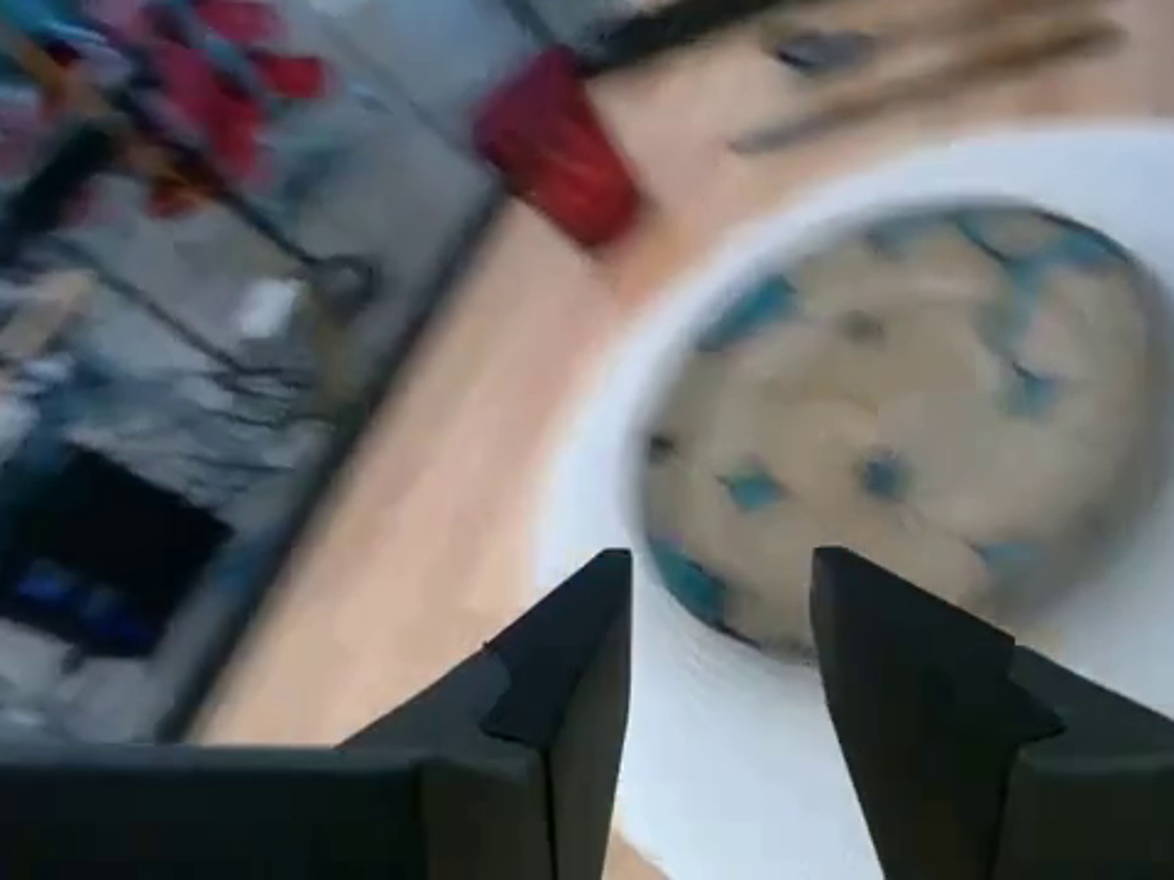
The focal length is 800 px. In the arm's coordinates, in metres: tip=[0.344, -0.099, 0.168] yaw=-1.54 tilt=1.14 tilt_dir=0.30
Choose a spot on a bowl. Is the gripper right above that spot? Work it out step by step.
Bowl: at (935, 419)
Where the gripper would land: (993, 872)
Gap right in the picture ~ 0.023 m (measured parallel to the ground, though from here the point appears left of the landing spot)
Gap up in the picture ~ 0.157 m
Picture right, in the arm's axes = (cos(yaw), sin(yaw)) = (cos(-1.54), sin(-1.54)) = (0.031, -1.000)
Picture up, in the arm's axes = (-sin(yaw), cos(yaw)) = (1.000, 0.031)
Move = gap right * picture right + gap up * picture up = 0.023 * (0.031, -1.000) + 0.157 * (1.000, 0.031) = (0.158, -0.018) m
New position = tip + move = (0.344, -0.099) + (0.158, -0.018) = (0.502, -0.117) m
Length of the move = sqrt(0.158**2 + (-0.018)**2) = 0.159 m
Lined up (within 0.02 m)? 0.159 >= 0.02, so no
